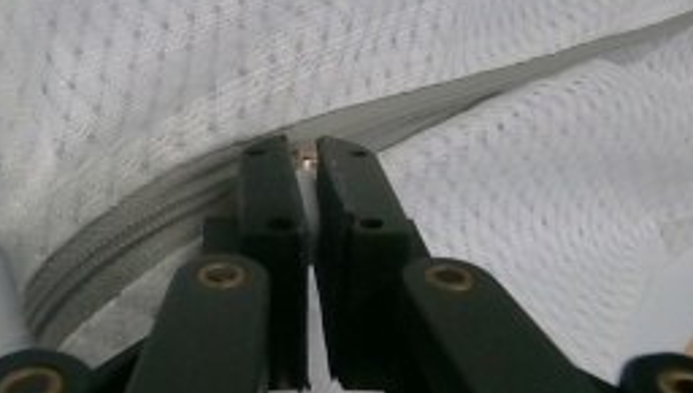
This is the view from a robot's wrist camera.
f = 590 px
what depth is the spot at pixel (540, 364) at 63 mm
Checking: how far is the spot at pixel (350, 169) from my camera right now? 100 mm
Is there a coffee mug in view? No, there's no mug.
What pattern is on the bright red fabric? The fabric is white, not red, with a pattern of small dots.
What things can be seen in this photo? A black two-fingered gripper and white textured fabric with a grey zipper are in view.
